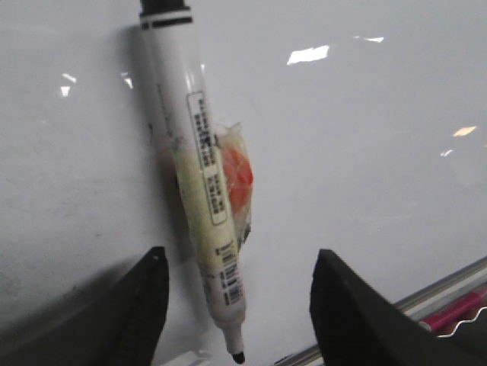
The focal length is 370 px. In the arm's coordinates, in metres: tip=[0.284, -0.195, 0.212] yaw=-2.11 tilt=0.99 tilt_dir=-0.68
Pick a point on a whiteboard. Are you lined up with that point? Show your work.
Whiteboard: at (355, 98)
Going straight down, the gripper lands at: (228, 294)
Error right in the image ~ 0.051 m
Error up in the image ~ 0.085 m
Image right, in the arm's axes = (cos(yaw), sin(yaw)) = (cos(-2.11), sin(-2.11)) = (-0.513, -0.858)
Image up, in the arm's axes = (-sin(yaw), cos(yaw)) = (0.858, -0.513)
Move = error right * image right + error up * image up = 0.051 * (-0.513, -0.858) + 0.085 * (0.858, -0.513) = (0.047, -0.087) m
New position = tip + move = (0.284, -0.195) + (0.047, -0.087) = (0.331, -0.282) m
Distance to move = sqrt(0.047**2 + (-0.087)**2) = 0.099 m
Lined up (within 0.02 m)? 0.099 >= 0.02, so no
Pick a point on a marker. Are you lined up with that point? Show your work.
Marker: at (166, 19)
Going straight down, the gripper lands at: (228, 294)
Error right in the image ~ -0.034 m
Error up in the image ~ 0.053 m
Image right, in the arm's axes = (cos(yaw), sin(yaw)) = (cos(-2.11), sin(-2.11)) = (-0.513, -0.858)
Image up, in the arm's axes = (-sin(yaw), cos(yaw)) = (0.858, -0.513)
Move = error right * image right + error up * image up = -0.034 * (-0.513, -0.858) + 0.053 * (0.858, -0.513) = (0.063, 0.002) m
New position = tip + move = (0.284, -0.195) + (0.063, 0.002) = (0.347, -0.193) m
Distance to move = sqrt(0.063**2 + 0.002**2) = 0.063 m
Lined up (within 0.02 m)? 0.063 >= 0.02, so no
